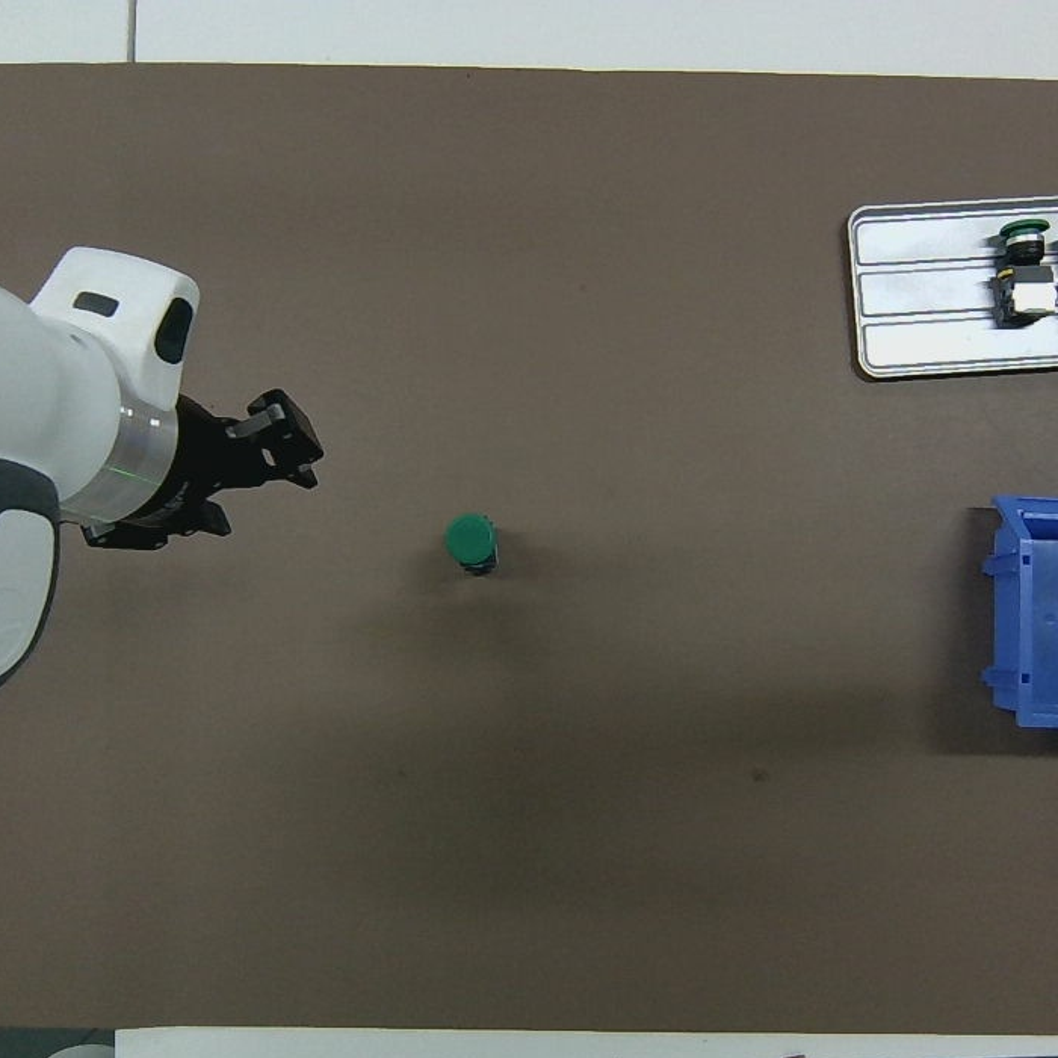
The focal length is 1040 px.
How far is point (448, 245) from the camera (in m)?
0.88
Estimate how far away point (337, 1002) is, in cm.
81.8
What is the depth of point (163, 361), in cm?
47.1
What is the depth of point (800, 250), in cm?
87.9
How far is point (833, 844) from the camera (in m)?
0.84
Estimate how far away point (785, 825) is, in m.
0.84
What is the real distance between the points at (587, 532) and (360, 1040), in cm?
44.0
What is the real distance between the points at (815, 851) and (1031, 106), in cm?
65.5
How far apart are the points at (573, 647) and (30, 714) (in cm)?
44.2
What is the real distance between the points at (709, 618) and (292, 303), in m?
0.44
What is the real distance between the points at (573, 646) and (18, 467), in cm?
51.0
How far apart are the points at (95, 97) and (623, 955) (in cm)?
83.7
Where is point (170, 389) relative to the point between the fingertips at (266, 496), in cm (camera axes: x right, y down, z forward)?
1.3, -4.1, -19.4
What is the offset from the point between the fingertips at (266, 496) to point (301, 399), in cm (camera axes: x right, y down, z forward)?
-2.6, -8.9, 18.6
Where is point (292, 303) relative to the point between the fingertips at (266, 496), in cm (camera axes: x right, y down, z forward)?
-3.7, -17.3, 19.9
